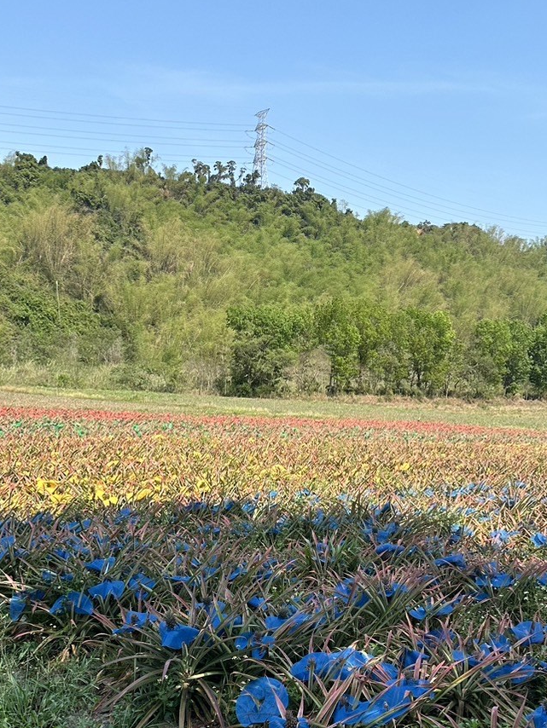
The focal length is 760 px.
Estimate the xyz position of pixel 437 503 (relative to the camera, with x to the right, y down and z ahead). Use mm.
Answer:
(1296, 1103, 5917)

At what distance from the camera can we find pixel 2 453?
25.8 feet

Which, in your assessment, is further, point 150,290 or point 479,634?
point 150,290

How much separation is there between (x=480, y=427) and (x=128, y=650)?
17434 millimetres

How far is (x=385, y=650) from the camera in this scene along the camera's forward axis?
2626 millimetres

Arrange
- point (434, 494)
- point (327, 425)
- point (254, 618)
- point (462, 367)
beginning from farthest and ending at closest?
point (462, 367) → point (327, 425) → point (434, 494) → point (254, 618)

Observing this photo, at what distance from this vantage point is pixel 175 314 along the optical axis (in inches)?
2033

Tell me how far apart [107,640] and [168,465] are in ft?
16.1

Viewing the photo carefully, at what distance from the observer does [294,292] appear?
62594mm

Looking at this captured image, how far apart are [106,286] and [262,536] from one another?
51.6 meters

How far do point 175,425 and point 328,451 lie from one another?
4.34 meters

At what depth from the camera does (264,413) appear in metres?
23.1

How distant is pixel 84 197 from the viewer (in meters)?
69.6

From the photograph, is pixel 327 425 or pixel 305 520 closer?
pixel 305 520

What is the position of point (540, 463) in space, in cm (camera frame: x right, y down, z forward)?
(337, 126, 945)

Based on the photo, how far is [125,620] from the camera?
2779mm

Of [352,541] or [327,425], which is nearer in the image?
[352,541]

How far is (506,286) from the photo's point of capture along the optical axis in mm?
78620

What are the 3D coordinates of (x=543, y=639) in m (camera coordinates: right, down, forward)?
(0.99, 1.01, 2.70)

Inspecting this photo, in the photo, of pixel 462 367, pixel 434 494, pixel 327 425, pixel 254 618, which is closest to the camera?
pixel 254 618

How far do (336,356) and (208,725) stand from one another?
1637 inches

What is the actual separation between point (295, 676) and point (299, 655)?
0.39 m

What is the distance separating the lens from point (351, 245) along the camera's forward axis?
256ft
